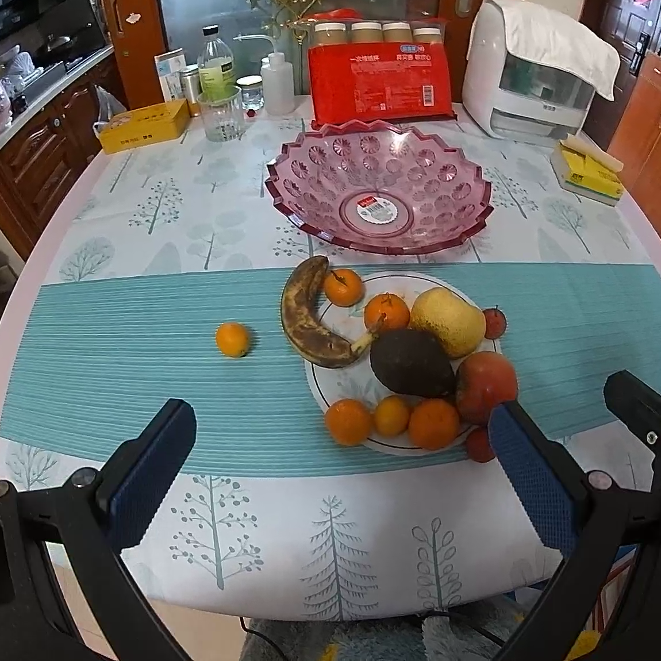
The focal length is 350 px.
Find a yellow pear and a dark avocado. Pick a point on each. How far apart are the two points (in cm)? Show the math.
Yellow pear: at (460, 325), depth ~ 29.7 cm
Dark avocado: at (408, 361), depth ~ 28.7 cm
Offset in the image plane ~ 5.6 cm
Depth offset = 29.7 - 28.7 = 1.0 cm
Distance = sqrt(offset in the image plane**2 + depth offset**2) = sqrt(5.6**2 + 1.0**2) = 5.7 cm
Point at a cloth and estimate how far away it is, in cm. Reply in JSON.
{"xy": [542, 34], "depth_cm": 40.2}
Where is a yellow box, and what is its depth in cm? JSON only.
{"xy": [160, 122], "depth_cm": 55.3}
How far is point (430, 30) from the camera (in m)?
0.513
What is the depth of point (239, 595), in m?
0.211
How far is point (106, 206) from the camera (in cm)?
47.6
